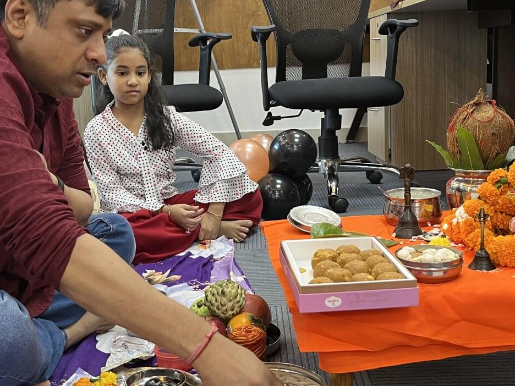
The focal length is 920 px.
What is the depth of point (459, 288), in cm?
155.0
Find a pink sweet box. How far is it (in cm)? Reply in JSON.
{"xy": [344, 290], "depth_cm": 151.9}
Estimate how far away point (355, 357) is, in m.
1.551
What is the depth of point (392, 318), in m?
1.543
